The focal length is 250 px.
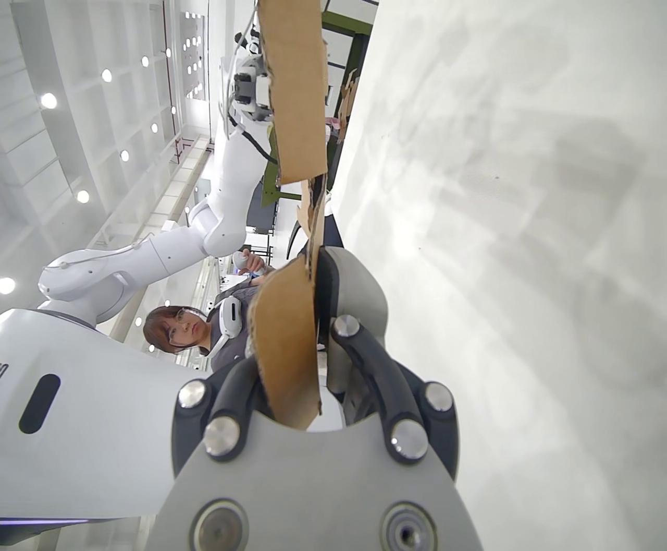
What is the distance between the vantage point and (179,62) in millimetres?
5114

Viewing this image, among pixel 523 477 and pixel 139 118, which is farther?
pixel 139 118

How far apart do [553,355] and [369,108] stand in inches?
17.91

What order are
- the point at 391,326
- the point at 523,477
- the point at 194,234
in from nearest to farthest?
the point at 523,477 → the point at 391,326 → the point at 194,234

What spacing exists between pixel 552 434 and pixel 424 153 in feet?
0.939

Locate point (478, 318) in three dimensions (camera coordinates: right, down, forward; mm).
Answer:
(132, 52, 209)

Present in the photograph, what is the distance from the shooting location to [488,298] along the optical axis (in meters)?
0.202

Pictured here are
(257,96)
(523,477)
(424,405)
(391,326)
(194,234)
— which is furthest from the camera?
(194,234)

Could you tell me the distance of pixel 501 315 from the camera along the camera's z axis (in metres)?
0.189

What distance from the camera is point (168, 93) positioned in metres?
5.404

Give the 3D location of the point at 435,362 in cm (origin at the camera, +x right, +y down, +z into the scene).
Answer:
(11.8, 11.2, 26.1)

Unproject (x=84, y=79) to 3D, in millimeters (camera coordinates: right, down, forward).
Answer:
(-3722, -2733, 3437)

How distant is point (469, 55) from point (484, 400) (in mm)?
317

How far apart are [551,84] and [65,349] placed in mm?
586

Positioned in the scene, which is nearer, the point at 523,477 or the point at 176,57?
the point at 523,477

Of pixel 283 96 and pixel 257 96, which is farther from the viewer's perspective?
pixel 257 96

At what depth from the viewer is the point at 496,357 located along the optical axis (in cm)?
19.0

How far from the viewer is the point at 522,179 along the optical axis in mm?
176

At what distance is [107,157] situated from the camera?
4.155m

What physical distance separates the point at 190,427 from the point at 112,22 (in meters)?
6.323

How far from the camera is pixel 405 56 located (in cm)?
33.5

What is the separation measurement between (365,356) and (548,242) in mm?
164

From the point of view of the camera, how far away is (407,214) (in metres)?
0.326
